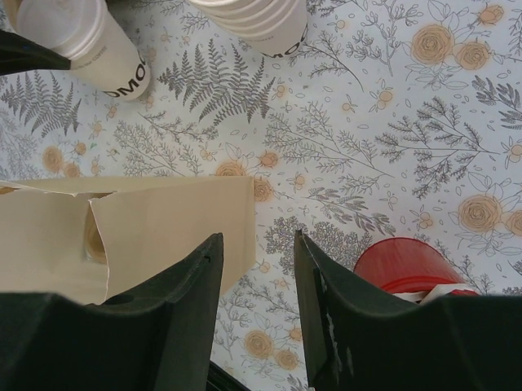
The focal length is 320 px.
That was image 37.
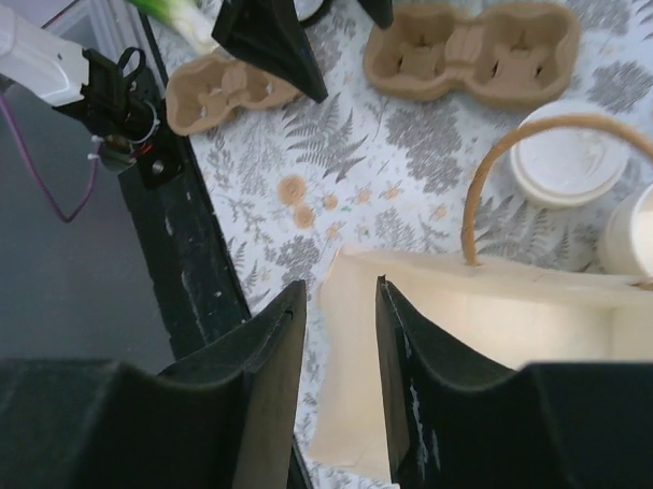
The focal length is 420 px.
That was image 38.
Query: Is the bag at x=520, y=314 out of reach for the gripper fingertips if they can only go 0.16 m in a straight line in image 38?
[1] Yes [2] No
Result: 1
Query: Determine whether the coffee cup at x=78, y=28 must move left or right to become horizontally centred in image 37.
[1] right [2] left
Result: 1
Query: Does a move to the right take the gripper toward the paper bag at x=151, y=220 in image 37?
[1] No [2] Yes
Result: 1
